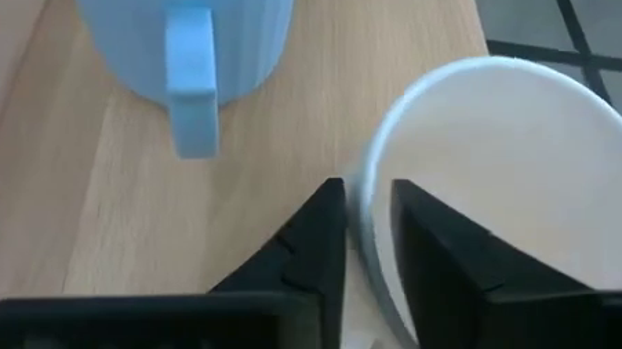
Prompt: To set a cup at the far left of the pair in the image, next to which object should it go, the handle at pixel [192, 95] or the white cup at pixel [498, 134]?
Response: The handle

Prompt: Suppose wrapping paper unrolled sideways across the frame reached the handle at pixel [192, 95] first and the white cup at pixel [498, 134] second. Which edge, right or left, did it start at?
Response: Left

